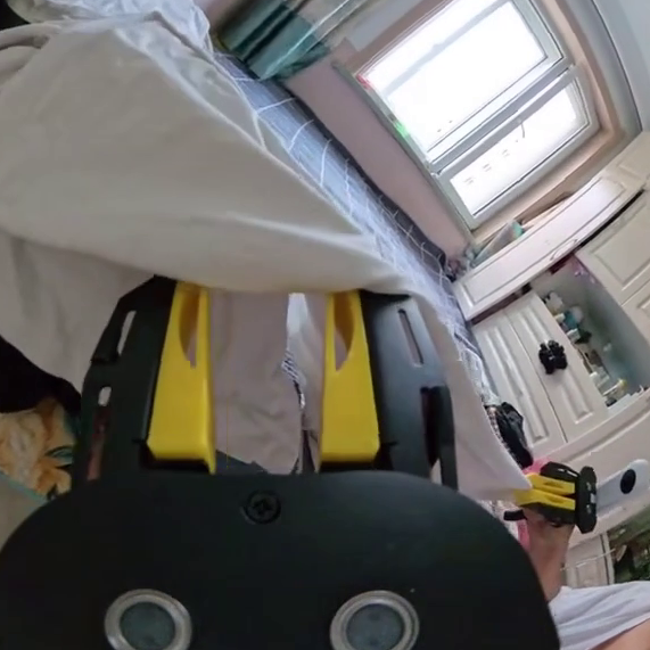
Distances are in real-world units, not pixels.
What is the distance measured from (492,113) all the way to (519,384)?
2.032 meters

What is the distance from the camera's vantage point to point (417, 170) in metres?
2.190

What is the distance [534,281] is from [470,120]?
1.373 m

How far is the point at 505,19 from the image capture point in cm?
153.3

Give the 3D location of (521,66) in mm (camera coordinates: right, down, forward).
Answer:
(1719, -1912, 1791)

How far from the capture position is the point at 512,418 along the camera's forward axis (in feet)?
4.643

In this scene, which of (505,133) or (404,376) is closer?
(404,376)

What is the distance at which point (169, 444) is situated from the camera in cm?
6.4

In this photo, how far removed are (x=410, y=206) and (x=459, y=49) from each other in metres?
1.331

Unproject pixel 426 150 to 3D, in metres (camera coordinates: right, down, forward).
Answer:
(0.901, -1.395, 2.377)

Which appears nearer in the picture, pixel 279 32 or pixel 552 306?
pixel 279 32

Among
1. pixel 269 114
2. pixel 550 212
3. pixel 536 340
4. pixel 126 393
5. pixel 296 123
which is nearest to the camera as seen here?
pixel 126 393

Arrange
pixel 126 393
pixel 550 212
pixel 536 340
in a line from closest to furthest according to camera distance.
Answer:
pixel 126 393 < pixel 536 340 < pixel 550 212

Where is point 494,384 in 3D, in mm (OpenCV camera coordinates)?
(1096, 410, 1966)

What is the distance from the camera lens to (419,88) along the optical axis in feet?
6.656

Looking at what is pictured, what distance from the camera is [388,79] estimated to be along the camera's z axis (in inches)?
78.48

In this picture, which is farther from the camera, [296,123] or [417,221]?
[417,221]

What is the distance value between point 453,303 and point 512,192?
119.1 cm

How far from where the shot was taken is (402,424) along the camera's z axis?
7.6 centimetres

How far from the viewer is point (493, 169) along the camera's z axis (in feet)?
7.754

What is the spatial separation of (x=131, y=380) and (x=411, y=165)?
2498 mm

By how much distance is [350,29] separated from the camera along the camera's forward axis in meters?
1.433

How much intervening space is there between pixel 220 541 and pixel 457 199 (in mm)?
2916
